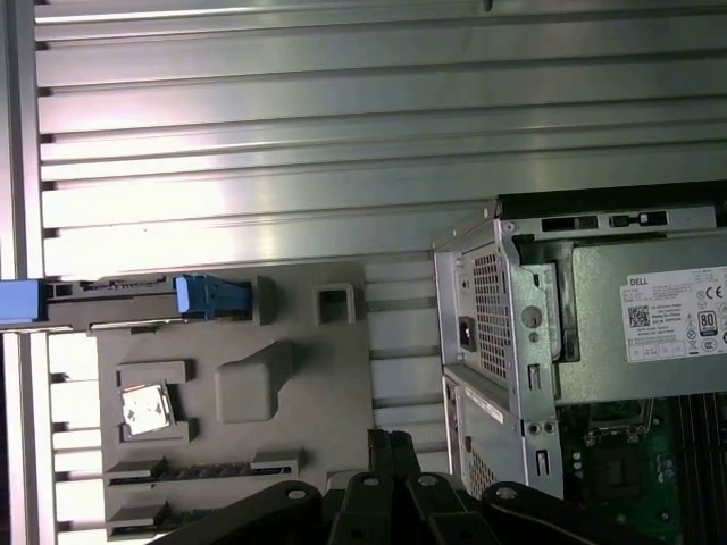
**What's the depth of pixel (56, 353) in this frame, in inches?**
Approx. 14.3 in.

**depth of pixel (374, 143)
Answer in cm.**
Approx. 37.8 cm.

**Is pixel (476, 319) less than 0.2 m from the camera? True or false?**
False.

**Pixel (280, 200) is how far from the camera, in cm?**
Approx. 37.4 cm.

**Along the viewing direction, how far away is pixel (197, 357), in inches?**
Approx. 14.1 in.

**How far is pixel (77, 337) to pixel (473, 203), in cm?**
Approx. 34.5 cm.

